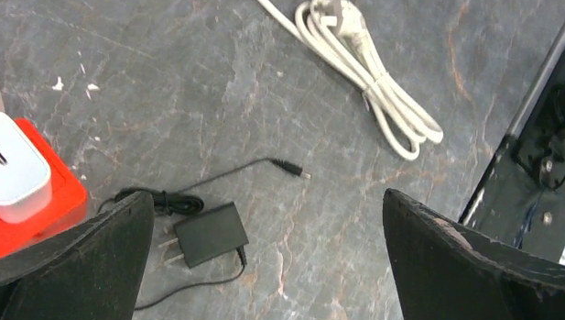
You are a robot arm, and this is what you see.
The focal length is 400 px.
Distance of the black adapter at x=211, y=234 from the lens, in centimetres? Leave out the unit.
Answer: 29.2
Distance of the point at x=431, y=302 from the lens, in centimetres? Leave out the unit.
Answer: 10.6
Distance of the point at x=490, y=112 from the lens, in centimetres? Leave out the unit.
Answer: 42.9
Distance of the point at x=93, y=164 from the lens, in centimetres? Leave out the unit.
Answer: 30.0
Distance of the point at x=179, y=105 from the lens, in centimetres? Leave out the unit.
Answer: 32.8
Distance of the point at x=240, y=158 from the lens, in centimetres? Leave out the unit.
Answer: 33.6
